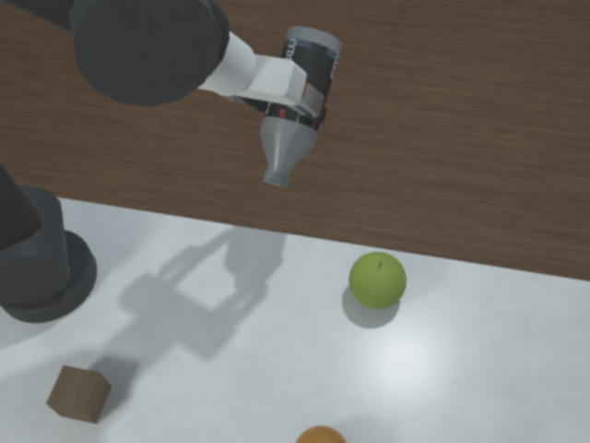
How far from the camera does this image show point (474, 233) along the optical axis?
159.9 cm

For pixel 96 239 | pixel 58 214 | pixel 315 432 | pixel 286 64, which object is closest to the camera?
pixel 286 64

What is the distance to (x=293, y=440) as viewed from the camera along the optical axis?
0.678 meters

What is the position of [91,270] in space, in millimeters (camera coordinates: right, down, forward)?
(-277, 67, 791)

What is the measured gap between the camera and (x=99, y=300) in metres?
0.793

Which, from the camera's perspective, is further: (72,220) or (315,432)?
(72,220)

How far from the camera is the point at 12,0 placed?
400 millimetres

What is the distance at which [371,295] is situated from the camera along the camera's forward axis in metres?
0.728

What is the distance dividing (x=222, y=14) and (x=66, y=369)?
0.453 m

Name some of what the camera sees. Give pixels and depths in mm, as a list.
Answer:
- bottle (287, 124): 671 mm

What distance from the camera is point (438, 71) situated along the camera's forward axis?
1.988m

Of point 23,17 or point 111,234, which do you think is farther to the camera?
point 23,17

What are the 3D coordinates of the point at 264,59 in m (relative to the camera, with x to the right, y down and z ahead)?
(-0.030, -0.155, 0.557)

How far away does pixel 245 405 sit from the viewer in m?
0.704

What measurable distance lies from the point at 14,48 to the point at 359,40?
126.0 centimetres

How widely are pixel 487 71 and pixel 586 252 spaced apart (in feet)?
2.435

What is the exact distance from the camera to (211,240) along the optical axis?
84.5 cm

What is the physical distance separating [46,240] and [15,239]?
0.038 m
